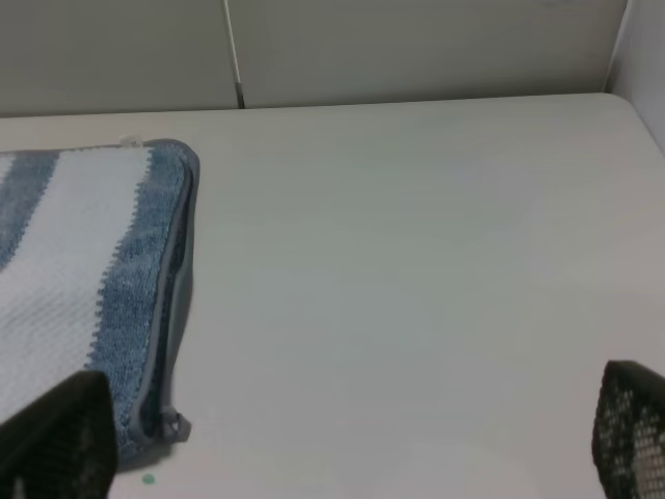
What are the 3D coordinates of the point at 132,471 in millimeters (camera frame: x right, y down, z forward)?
(-125, 136, 394)

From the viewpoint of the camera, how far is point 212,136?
25.06 inches

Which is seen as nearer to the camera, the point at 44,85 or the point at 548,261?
the point at 548,261

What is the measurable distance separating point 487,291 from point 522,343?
0.05 meters

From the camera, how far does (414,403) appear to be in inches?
16.57

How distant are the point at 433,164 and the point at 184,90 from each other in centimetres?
28.3

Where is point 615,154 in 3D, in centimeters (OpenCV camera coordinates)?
(26.3, -9.1, 59.8)

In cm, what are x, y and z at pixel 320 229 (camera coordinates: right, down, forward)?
(-1.2, -1.9, 53.8)

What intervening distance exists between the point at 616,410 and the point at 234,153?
0.55 metres

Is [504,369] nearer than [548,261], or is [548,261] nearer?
[504,369]

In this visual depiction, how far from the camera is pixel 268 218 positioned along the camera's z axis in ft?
1.80

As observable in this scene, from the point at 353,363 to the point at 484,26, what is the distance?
0.39 meters

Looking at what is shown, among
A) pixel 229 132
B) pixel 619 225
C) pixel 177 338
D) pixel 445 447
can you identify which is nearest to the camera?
pixel 445 447

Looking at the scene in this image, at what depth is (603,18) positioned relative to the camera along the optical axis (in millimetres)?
642

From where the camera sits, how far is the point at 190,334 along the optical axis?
18.34 inches

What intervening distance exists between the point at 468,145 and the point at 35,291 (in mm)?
400

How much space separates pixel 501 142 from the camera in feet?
2.02

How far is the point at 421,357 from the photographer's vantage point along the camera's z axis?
1.463ft

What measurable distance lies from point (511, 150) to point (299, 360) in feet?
1.00

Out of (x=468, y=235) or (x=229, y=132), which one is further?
(x=229, y=132)

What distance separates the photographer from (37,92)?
67.8 centimetres

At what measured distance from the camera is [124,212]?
0.54 meters

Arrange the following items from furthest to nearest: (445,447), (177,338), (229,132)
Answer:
(229,132), (177,338), (445,447)
